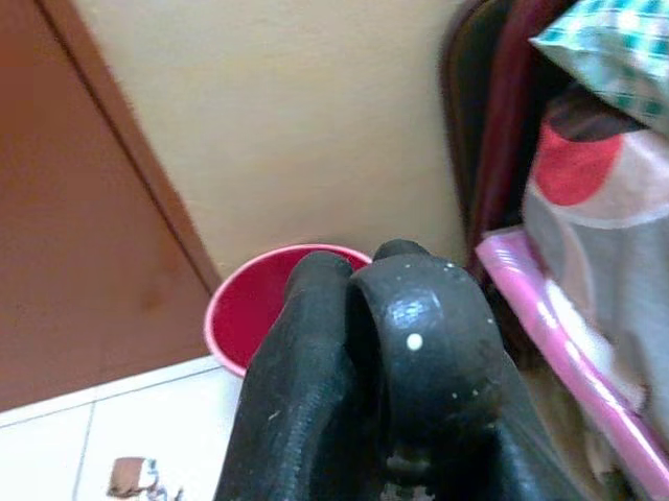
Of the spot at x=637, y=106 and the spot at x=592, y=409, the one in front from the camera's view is the spot at x=637, y=106.
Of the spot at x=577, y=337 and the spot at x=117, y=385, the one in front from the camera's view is the spot at x=577, y=337.
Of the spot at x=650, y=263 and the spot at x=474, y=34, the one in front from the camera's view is the spot at x=650, y=263.
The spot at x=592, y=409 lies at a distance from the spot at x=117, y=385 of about 880 millimeters.
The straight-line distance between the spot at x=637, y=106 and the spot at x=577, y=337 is 257 millimeters.
